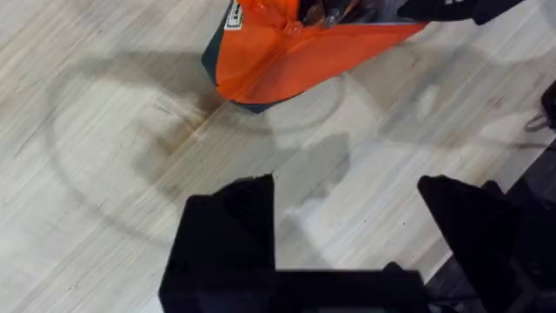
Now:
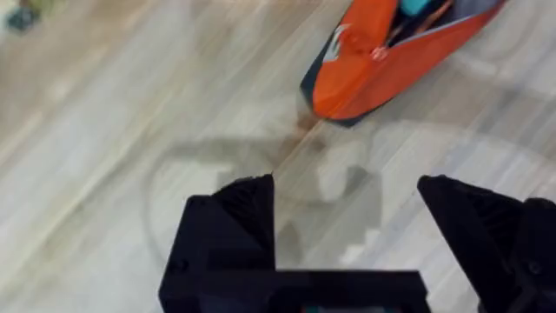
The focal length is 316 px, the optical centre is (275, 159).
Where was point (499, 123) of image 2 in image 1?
[409, 117]
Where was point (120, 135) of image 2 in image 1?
out of view
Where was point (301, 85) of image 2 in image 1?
[204, 57]
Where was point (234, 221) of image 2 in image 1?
on the gripper
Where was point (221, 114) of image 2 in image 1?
[98, 84]
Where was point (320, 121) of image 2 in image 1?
[224, 102]
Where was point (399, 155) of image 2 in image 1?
[308, 145]
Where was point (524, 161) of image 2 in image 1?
[423, 155]
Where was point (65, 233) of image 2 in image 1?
out of view
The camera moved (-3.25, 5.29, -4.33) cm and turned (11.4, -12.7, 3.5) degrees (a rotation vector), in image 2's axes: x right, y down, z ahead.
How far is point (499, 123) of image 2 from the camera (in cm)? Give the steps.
Match in image 1: (409, 117)
Lens distortion: small
Corrected for the turn = (409, 117) rotated by (-11.4, 12.7, -3.5) degrees = (499, 168)
Shift in y = 168 - 123 = 45 px
Pixels from centre = 168 - 159 = 9 px
Depth = (focal length · move down - pixels from centre · move ahead) / shift = (316 · 5.29 - 9 · (-4.33)) / 45 = (1671.64 - (-38.97)) / 45 = 1710.61 / 45 = 38.0 cm
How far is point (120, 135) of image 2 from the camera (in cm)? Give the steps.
Match in image 1: out of view, so can't triangulate
Depth ≈ 35.4 cm
